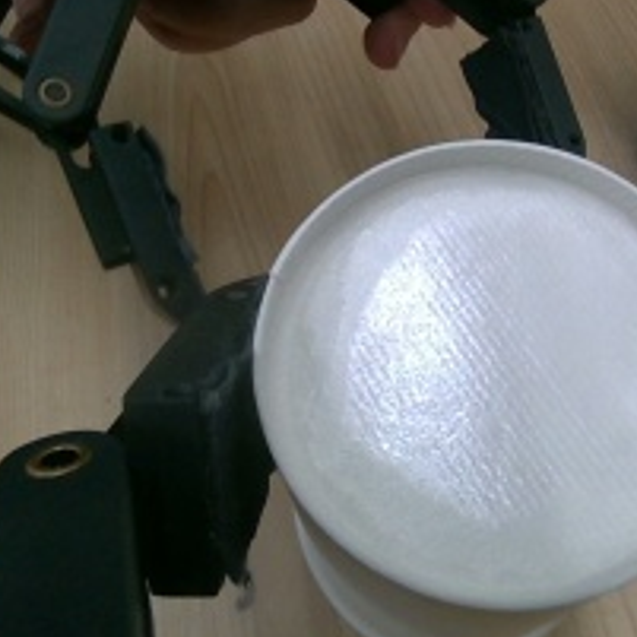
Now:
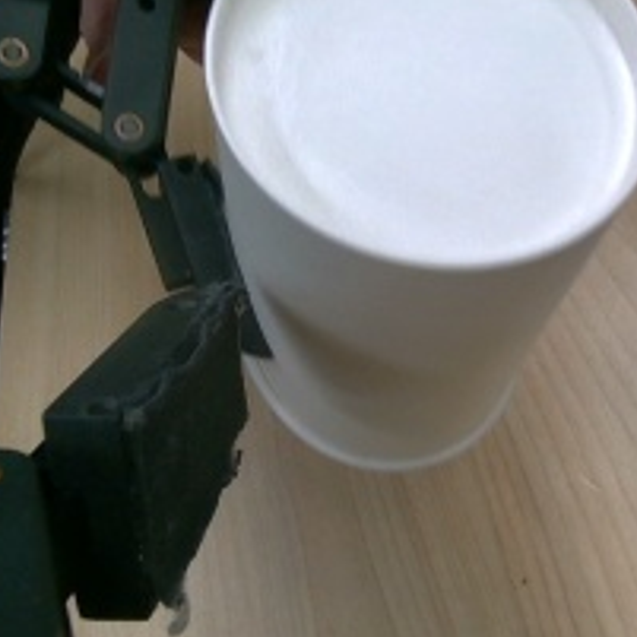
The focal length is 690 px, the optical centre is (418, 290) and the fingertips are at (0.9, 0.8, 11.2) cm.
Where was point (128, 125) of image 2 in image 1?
[54, 90]
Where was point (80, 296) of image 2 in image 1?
[15, 261]
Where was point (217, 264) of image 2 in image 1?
[161, 239]
